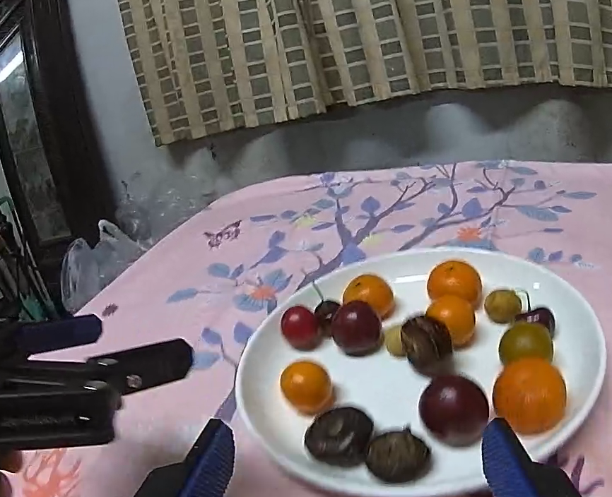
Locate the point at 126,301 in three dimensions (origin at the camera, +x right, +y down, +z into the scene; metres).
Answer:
(-0.237, 0.062, 0.535)

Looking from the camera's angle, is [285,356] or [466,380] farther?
[285,356]

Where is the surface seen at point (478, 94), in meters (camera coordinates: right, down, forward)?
(0.398, -0.385, 0.948)

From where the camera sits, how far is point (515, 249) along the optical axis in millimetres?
400

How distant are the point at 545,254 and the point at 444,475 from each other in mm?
266

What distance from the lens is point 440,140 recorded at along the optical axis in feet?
3.428

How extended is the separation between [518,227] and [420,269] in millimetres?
142

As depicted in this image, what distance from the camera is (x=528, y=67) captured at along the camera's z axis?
828 mm

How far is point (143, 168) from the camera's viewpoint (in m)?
1.549

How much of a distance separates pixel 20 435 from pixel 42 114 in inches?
64.06

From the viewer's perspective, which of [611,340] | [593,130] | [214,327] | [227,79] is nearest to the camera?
[611,340]

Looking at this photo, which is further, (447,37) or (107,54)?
(107,54)

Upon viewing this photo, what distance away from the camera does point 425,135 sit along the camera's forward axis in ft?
3.461

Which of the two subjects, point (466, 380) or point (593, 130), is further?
point (593, 130)

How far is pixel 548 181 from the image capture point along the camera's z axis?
514mm

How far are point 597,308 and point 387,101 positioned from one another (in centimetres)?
87.8

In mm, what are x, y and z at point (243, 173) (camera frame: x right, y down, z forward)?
(-198, -239, 1353)

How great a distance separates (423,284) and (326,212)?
252 millimetres

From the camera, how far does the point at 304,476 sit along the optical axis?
0.203m

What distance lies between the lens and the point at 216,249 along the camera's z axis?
600 millimetres

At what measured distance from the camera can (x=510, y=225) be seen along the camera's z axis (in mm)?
441

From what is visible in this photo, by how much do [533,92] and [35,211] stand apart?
1862 millimetres

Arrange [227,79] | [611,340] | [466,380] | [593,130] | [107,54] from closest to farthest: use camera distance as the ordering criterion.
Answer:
[466,380] → [611,340] → [593,130] → [227,79] → [107,54]
